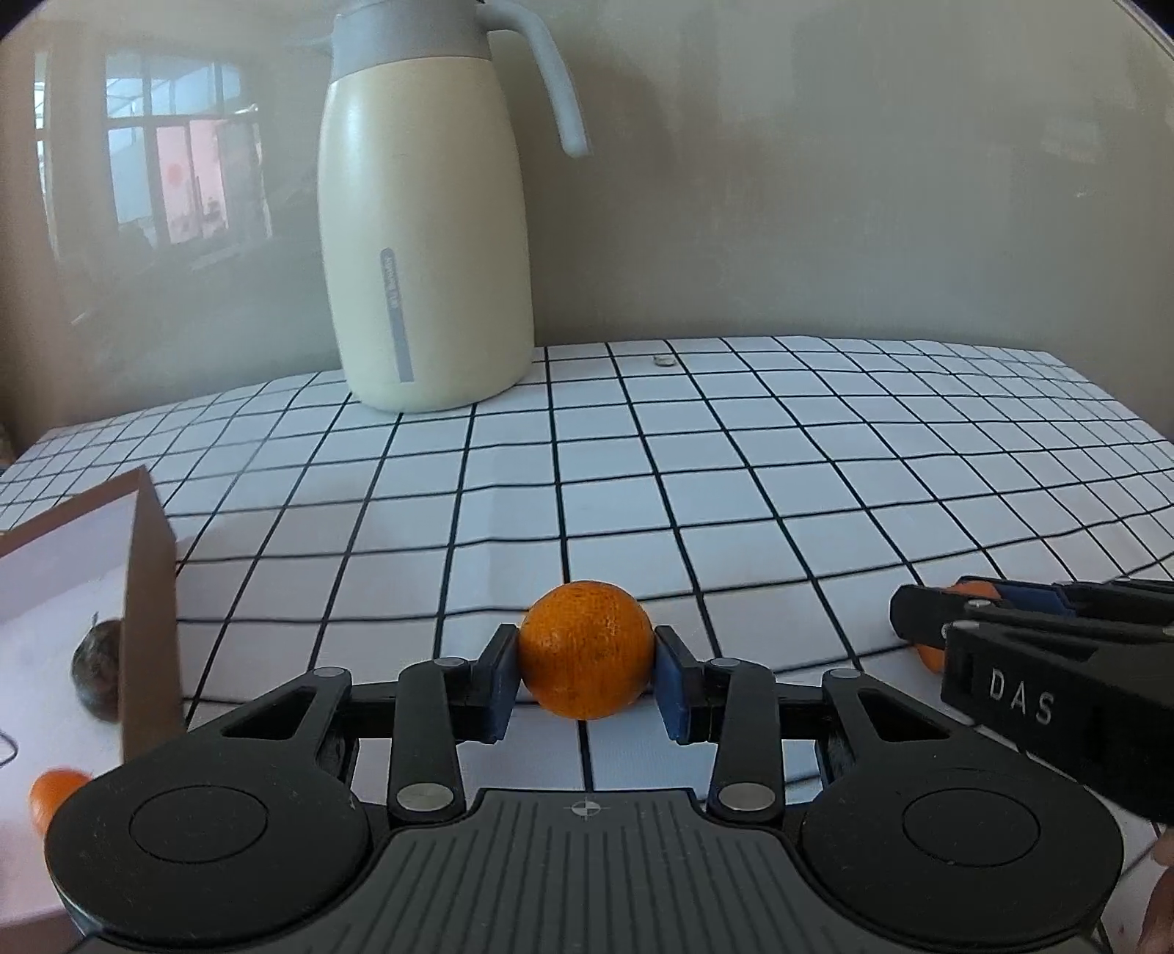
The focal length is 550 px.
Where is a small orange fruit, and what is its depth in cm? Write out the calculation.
Position in the image: (585, 641)
Opposite edges: (586, 581), (586, 719)
Size in the image = 719 - 581 = 138 px
Real size ≈ 3.5 cm
Depth = focal length * real size / size in the image = 550 * 3.5 / 138 = 13.9 cm
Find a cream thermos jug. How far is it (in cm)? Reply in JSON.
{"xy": [422, 213], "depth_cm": 25.2}
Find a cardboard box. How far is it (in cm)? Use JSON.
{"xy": [116, 544], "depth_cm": 19.6}
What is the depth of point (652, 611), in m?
0.188
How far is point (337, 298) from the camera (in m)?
0.284
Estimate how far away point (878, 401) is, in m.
0.320
